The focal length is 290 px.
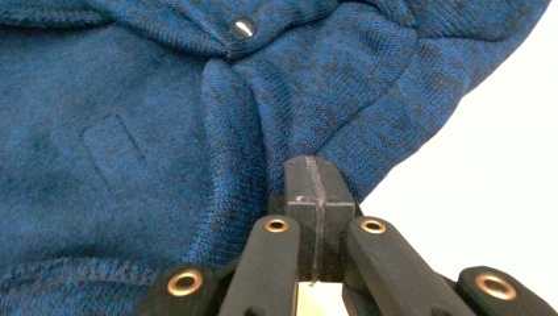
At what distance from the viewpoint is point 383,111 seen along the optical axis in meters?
0.102

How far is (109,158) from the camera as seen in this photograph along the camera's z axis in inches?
3.97

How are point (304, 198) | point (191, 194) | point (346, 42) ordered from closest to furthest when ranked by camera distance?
point (304, 198) < point (191, 194) < point (346, 42)

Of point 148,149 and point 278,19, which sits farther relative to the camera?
point 278,19

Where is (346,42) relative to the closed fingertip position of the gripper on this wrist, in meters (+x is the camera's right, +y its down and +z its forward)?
(0.020, -0.055, 0.007)

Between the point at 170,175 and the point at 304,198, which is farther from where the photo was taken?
the point at 170,175

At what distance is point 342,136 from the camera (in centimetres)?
9.8

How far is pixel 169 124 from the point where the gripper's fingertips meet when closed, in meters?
0.056

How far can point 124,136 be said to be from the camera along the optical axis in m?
0.108

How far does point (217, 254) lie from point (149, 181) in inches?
1.37

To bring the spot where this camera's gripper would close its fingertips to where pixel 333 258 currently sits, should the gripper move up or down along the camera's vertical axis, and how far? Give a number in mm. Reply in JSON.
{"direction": "down", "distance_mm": 21}

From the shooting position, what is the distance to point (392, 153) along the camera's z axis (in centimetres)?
9.7

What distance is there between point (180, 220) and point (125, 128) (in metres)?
0.047

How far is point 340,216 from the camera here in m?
0.074

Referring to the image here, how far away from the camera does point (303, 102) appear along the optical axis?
10.4 cm

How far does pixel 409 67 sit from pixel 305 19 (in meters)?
0.058

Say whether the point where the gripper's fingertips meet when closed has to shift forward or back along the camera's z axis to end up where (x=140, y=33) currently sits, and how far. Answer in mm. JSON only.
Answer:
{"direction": "forward", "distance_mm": 28}

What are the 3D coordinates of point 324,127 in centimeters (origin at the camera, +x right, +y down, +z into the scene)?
(1.6, -1.1, 9.9)

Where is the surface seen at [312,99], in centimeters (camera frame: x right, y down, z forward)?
(1.2, -2.1, 10.3)

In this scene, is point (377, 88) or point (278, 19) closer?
point (377, 88)

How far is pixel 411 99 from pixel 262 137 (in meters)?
0.055

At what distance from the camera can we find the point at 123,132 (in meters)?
0.110

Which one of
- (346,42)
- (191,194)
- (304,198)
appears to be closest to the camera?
(304,198)

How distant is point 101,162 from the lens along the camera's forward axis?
0.328 ft

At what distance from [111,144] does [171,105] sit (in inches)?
1.11

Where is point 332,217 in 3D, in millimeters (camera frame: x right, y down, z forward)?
(14, 16, 74)
